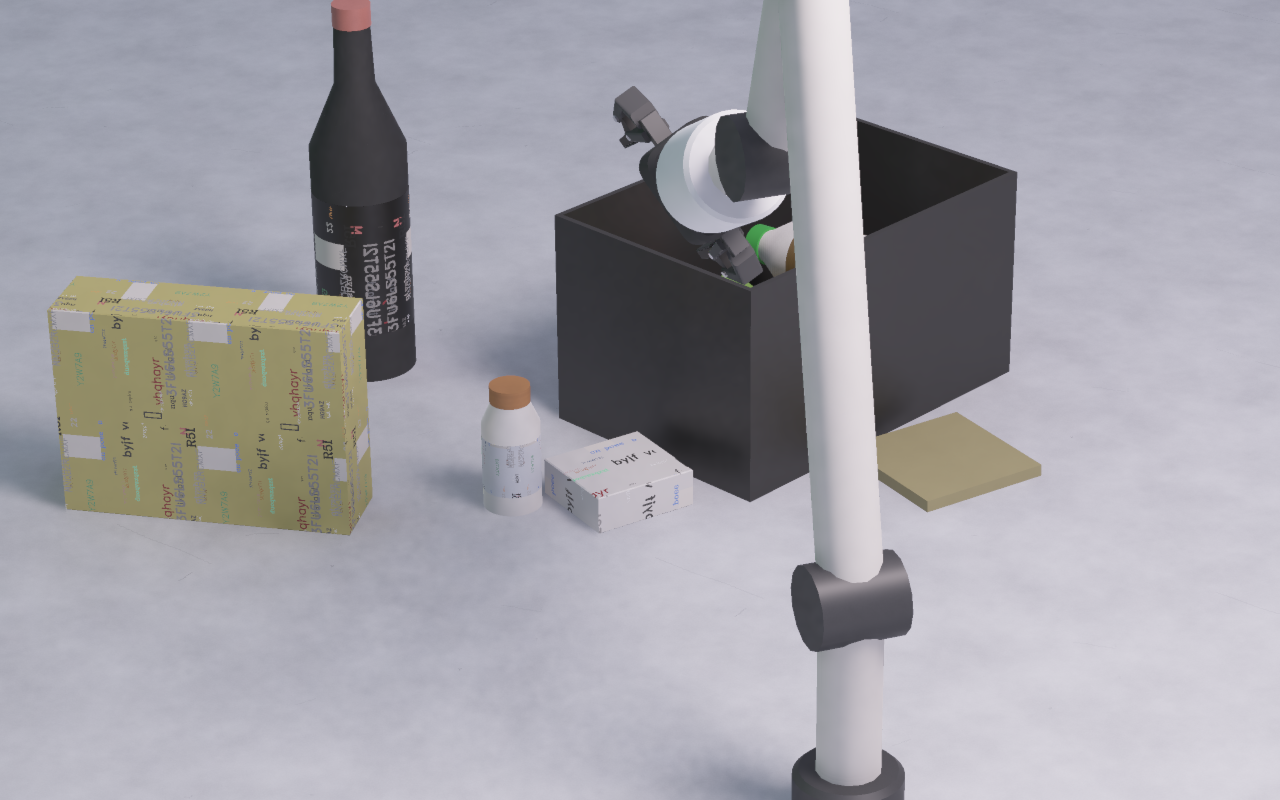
> How far off is the box at <618, 482> from whoever took this picture in cm? Digits only.
253
> How far off is the bottle at <363, 199> from whoever took this picture in cm? Digits only.
268
> How far off is the tile at <949, 462> from whoever took this picture in cm? Digits only.
259
> How far off is point <427, 611> from whoever took this picture in cm? Digits only.
242
> How far off is point <559, 388> from whoever took this picture in cm? Digits only.
267
> How far off is point <1035, 195> from whoever took this picture in cm? Digits only.
306
> Check whether the distance from the camera to point <709, 464> exceeds 500 cm. Reply YES or NO.
NO
> Point <335, 95> — depth in cm? Digits only.
266
